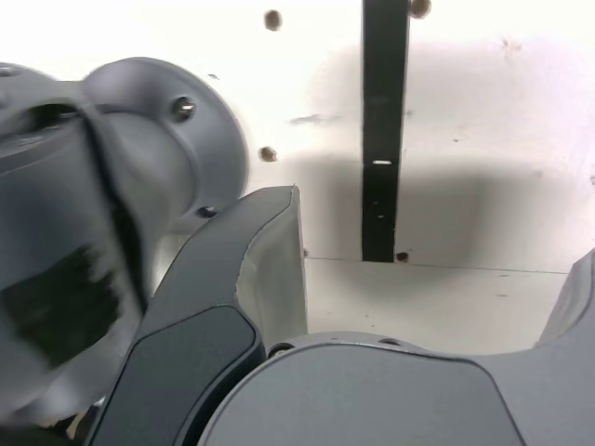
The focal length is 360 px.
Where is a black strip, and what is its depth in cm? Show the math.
Pixel: (383, 130)
Edges: (362, 131), (402, 131)
Apparent size = 402 - 362 = 40 px
Physical size ≈ 2.0 cm
Depth = focal length × physical size / apparent size = 360 × 2.0 / 40 = 18.0 cm
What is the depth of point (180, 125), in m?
0.18
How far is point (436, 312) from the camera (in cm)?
24.5
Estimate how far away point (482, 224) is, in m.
0.20
